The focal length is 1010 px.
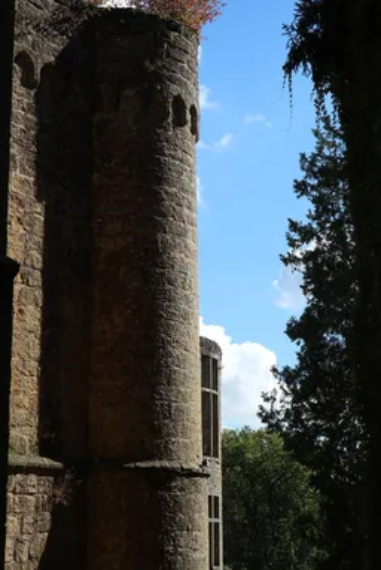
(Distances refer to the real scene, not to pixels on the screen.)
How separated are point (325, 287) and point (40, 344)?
428 inches

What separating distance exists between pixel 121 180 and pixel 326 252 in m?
10.4

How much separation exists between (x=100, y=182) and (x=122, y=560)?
403cm

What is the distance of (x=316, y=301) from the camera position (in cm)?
2090

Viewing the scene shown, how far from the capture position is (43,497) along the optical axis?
10.2 meters

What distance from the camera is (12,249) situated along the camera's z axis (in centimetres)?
1018

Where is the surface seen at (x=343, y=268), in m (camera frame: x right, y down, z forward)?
(2.97, -0.32, 19.73)

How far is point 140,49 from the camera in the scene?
37.9 feet

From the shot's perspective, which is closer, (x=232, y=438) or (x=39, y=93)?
(x=39, y=93)

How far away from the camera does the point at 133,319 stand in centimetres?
1096

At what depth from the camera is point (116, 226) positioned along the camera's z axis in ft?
36.6

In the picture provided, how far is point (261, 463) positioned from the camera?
1495 inches

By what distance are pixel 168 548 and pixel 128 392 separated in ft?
5.38

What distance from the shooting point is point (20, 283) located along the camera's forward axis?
10262 millimetres

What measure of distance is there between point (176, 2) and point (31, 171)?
3565 millimetres

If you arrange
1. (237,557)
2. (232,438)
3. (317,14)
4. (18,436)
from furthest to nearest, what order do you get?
(232,438) → (237,557) → (18,436) → (317,14)

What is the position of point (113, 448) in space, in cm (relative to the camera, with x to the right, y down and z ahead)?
(-80, 170, 1069)

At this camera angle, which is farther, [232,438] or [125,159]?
[232,438]

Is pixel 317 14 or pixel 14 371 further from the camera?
pixel 14 371

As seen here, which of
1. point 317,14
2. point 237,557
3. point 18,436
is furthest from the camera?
point 237,557

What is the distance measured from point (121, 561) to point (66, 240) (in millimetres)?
3382

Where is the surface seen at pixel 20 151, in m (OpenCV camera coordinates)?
(-1.78, -1.40, 10.55)

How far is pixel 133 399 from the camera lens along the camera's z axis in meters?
10.8
